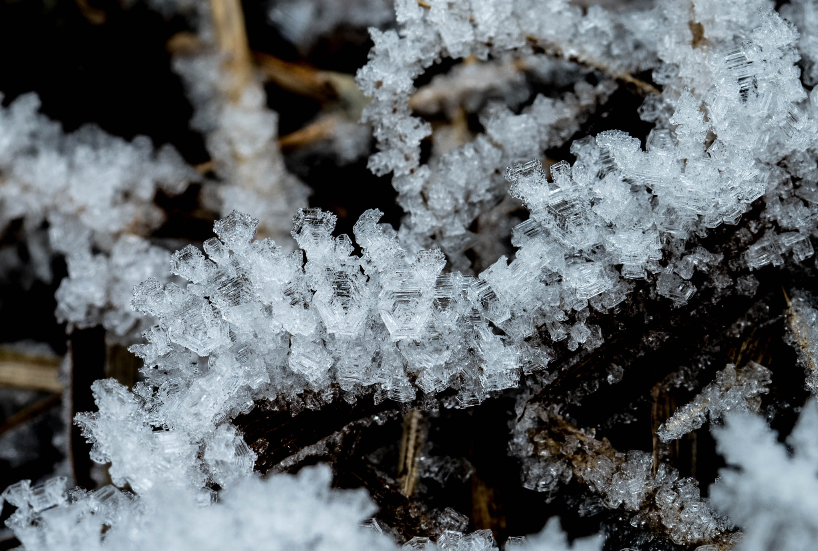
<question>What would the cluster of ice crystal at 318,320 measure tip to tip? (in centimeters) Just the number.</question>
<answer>2.5</answer>
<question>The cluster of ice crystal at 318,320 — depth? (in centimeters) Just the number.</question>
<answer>6.0</answer>
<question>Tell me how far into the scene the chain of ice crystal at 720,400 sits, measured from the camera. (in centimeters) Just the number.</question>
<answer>6.3</answer>
